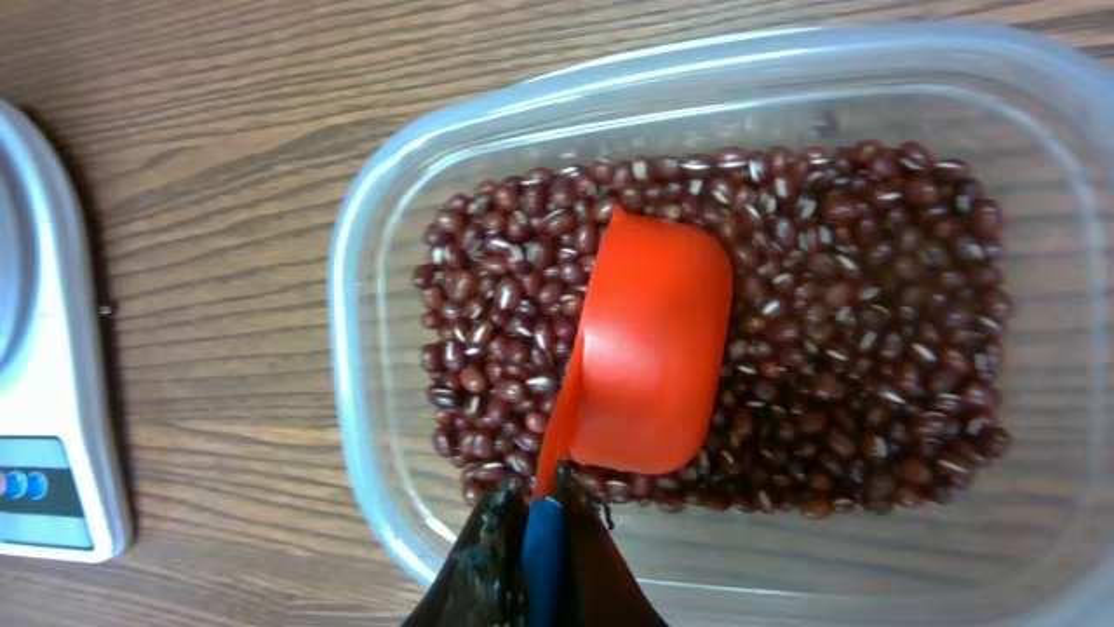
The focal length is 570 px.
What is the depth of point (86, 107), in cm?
25.4
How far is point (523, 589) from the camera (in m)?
0.065
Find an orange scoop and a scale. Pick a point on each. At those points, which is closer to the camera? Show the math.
Orange scoop: at (632, 410), depth ≈ 12.3 cm
Scale: at (63, 498), depth ≈ 25.1 cm
Comparison: 12.3 < 25.1
Closer: orange scoop
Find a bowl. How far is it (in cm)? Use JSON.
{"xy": [999, 558], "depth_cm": 15.9}
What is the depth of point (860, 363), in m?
0.137
